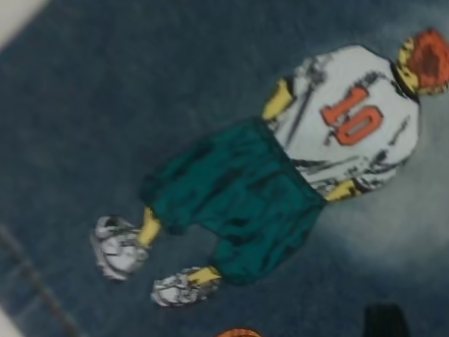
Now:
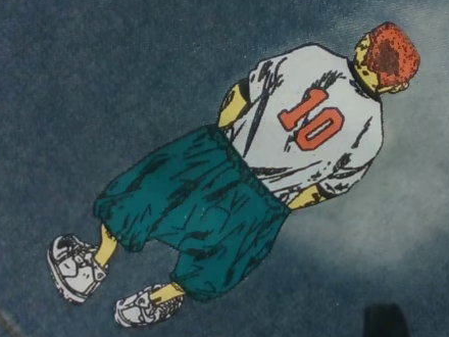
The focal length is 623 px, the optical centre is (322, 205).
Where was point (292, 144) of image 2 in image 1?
[332, 139]
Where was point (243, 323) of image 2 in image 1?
[275, 309]
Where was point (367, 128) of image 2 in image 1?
[405, 127]
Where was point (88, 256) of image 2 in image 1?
[131, 236]
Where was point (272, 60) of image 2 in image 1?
[318, 58]
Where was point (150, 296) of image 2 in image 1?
[188, 278]
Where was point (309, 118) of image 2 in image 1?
[350, 115]
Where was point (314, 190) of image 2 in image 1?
[350, 184]
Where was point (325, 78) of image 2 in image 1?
[366, 77]
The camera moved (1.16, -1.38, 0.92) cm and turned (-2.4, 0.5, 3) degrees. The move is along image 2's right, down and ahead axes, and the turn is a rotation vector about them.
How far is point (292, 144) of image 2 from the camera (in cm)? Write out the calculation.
In image 1: (332, 139)
Lens distortion: small
With the camera's turn undone = (332, 139) rotated by (2.4, -0.5, -3) degrees = (322, 112)
Parallax in y = 112 − 144 = -32 px
Pixels from centre = 112 − 205 = -93 px
Depth = (focal length × move down − pixels from centre × move ahead) / parallax = (623 × (-1.38) − (-93) × 0.92) / (-32) = (-859.74 − (-85.56)) / (-32) = -774.18 / (-32) = 24.2 cm
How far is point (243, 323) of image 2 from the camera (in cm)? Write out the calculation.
In image 1: (275, 309)
Lens distortion: small
With the camera's turn undone = (275, 309) rotated by (2.4, -0.5, -3) degrees = (275, 285)
Parallax in y = 285 − 323 = -38 px
Pixels from centre = 285 − 205 = 80 px
Depth = (focal length × move down − pixels from centre × move ahead) / parallax = (623 × (-1.38) − 80 × 0.92) / (-38) = (-859.74 − 73.6) / (-38) = -933.34 / (-38) = 24.6 cm
